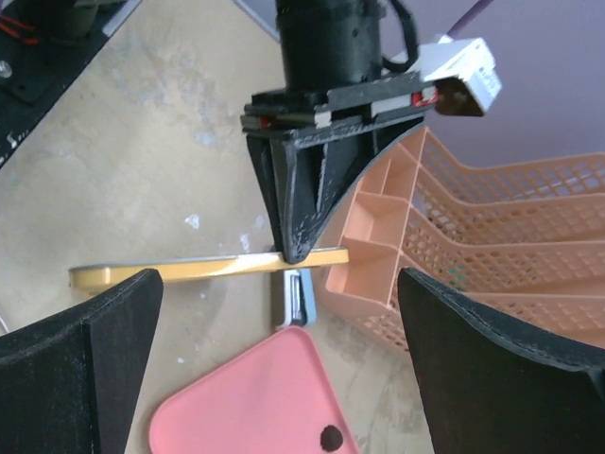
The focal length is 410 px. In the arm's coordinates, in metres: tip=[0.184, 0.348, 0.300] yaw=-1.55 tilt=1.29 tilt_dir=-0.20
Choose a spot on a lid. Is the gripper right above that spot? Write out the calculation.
Lid: at (196, 270)
Going straight down, the gripper lands at: (89, 332)
Offset right in the image ~ 0.012 m
Offset up in the image ~ 0.023 m
Image right, in the arm's axes = (cos(yaw), sin(yaw)) = (cos(-1.55), sin(-1.55)) = (0.021, -1.000)
Image up, in the arm's axes = (-sin(yaw), cos(yaw)) = (1.000, 0.021)
Move = offset right * image right + offset up * image up = 0.012 * (0.021, -1.000) + 0.023 * (1.000, 0.021) = (0.023, -0.012) m
Target = tip + move = (0.184, 0.348) + (0.023, -0.012) = (0.207, 0.336) m
Distance to move = sqrt(0.023**2 + (-0.012)**2) = 0.026 m
Lined up (within 0.02 m)? 0.026 >= 0.02, so no
